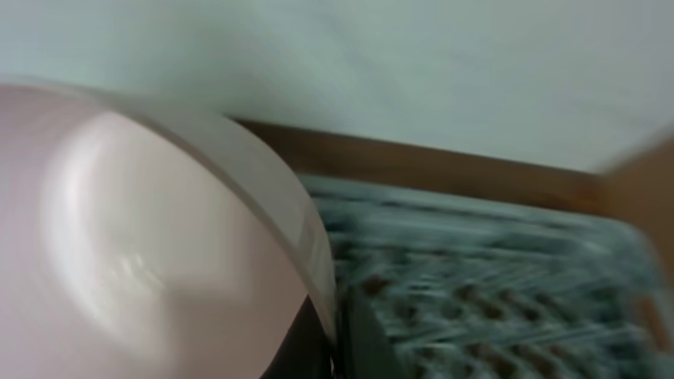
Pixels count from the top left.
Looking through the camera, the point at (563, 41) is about 38.5 cm away.
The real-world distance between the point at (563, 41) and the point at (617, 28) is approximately 4.9 cm.
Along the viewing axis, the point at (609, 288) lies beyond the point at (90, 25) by 15.5 cm.
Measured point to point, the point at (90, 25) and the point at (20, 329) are 27.2 cm apart.
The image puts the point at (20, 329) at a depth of 12.5 cm.
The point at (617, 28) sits 38.0 cm from the camera.
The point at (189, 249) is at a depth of 14.3 cm.
